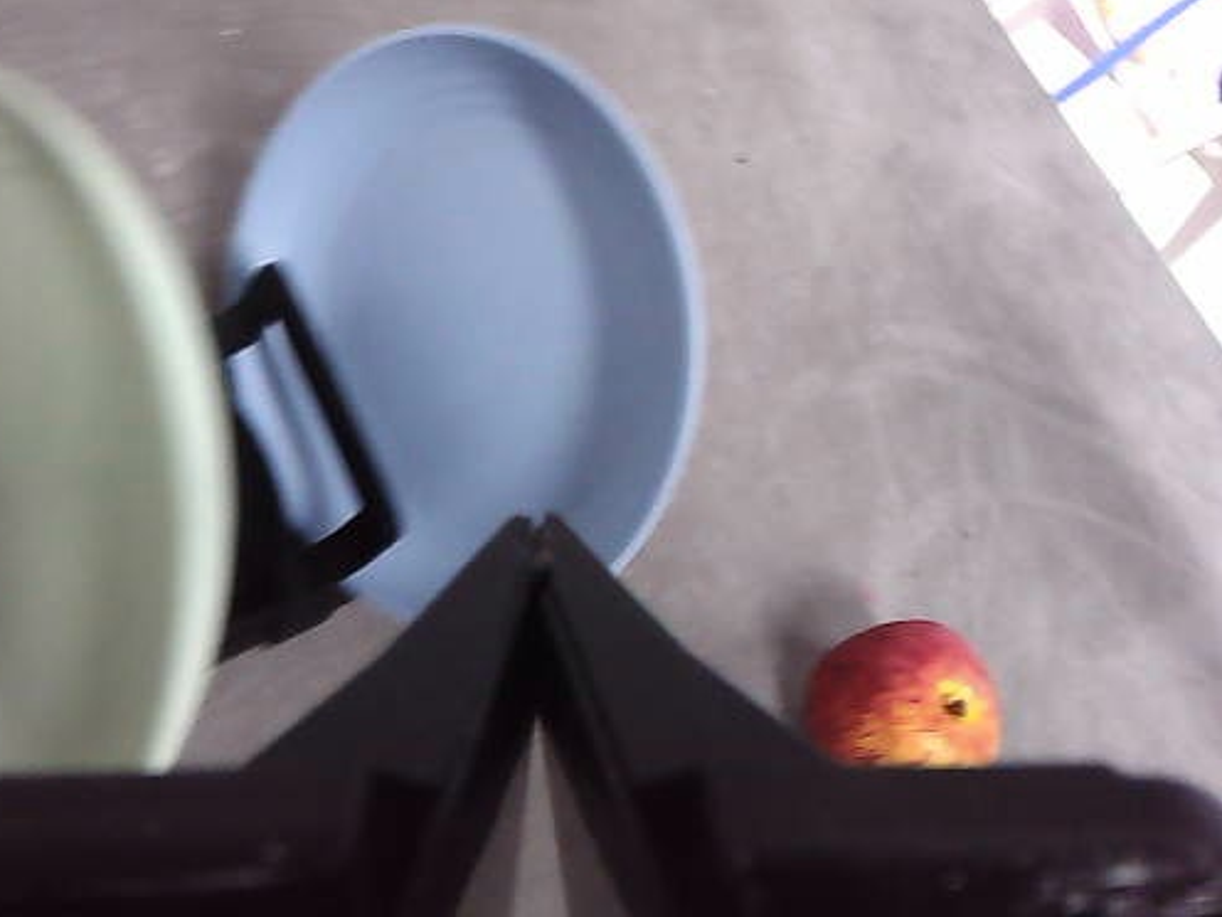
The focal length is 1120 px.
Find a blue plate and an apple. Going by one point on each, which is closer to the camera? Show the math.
Blue plate: pixel (464, 289), depth ~ 39.7 cm
Apple: pixel (907, 693), depth ~ 44.3 cm
Compare the depths: 39.7 < 44.3
Answer: blue plate
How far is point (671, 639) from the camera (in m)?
0.098
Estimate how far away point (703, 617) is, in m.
0.502
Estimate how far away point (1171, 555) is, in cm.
69.0
